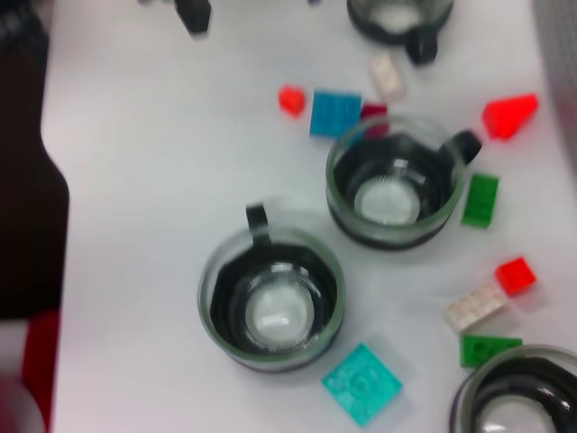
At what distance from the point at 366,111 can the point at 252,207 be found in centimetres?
11.0

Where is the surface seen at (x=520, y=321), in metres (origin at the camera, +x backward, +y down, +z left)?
(-0.321, 0.060, -0.132)

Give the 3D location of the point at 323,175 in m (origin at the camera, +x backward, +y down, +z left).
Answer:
(-0.372, -0.030, -0.020)

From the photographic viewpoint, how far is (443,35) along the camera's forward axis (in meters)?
0.417

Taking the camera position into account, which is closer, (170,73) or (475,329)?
(475,329)

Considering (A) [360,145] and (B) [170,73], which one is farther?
(B) [170,73]

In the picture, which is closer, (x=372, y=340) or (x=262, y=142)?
(x=372, y=340)

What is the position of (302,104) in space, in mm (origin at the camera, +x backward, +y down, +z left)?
(-398, -84, -6)

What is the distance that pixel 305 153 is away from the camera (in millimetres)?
380

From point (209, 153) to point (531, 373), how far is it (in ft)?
0.801

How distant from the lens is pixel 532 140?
1.215ft

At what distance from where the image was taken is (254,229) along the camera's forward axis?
12.80 inches

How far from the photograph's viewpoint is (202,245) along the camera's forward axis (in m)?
0.356

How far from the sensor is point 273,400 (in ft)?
1.021

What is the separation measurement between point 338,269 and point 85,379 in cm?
16.3

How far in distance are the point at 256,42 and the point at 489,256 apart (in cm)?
23.9

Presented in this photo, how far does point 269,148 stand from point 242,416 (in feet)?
0.586

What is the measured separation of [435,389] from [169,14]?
353 millimetres

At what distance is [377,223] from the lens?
310 millimetres

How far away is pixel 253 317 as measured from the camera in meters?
0.329

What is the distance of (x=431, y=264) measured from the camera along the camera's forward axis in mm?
339
